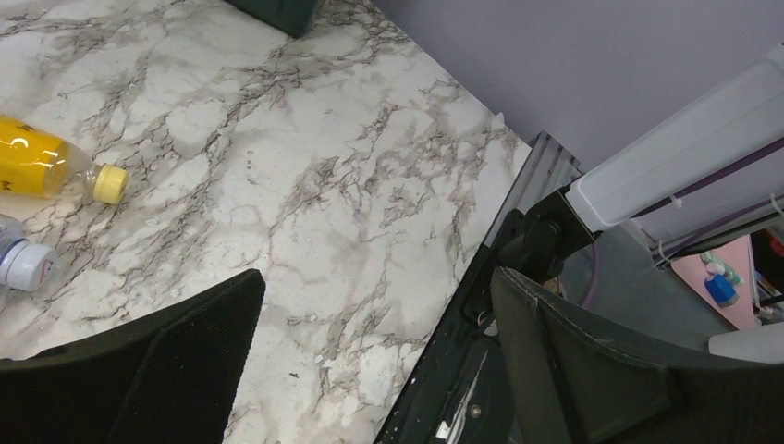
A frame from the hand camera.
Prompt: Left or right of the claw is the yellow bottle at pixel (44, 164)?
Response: Left for the yellow bottle at pixel (44, 164).

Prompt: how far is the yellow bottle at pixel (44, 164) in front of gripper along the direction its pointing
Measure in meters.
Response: 0.143 m more.

